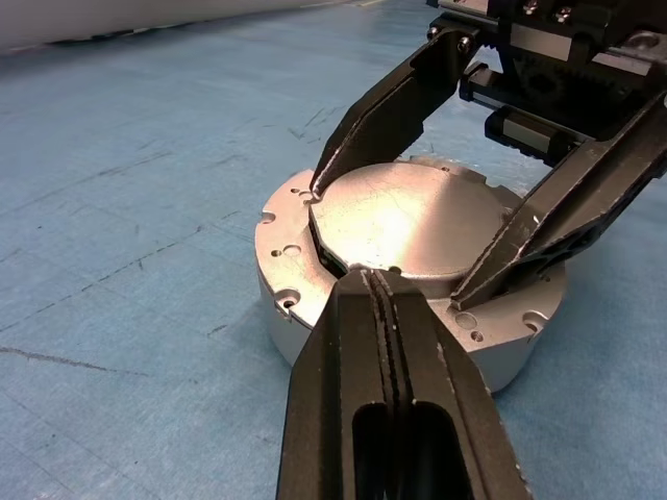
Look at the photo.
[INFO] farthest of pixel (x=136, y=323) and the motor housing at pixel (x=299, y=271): pixel (x=136, y=323)
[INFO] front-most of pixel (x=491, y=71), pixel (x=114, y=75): pixel (x=491, y=71)
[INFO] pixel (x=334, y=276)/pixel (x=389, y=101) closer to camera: pixel (x=334, y=276)
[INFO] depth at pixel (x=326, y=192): 13 centimetres
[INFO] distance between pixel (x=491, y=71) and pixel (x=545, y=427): 12 centimetres
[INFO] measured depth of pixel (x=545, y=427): 12 centimetres
